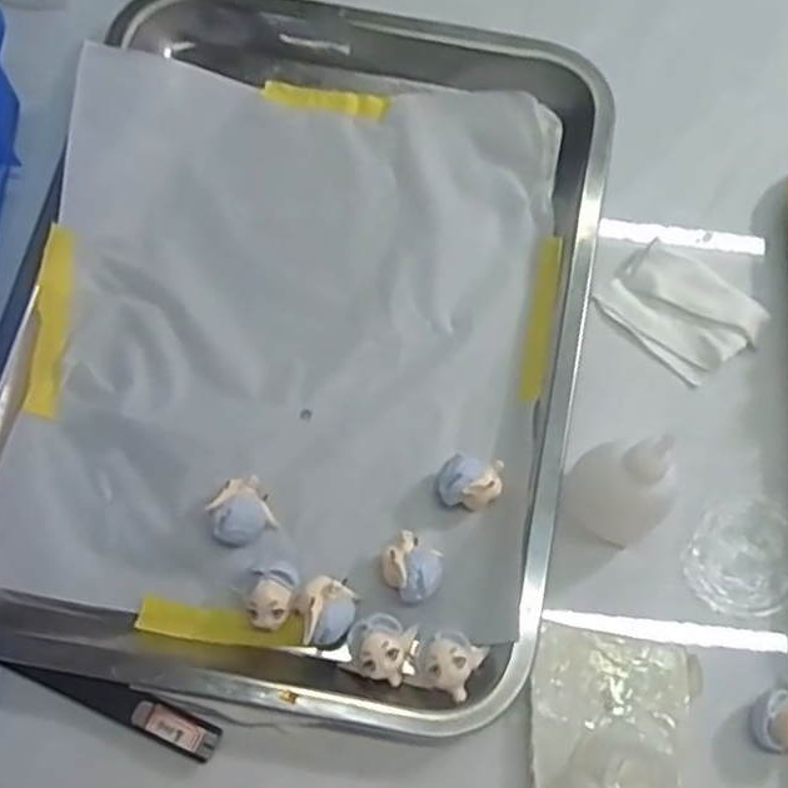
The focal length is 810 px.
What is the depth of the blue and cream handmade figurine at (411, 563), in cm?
35.2
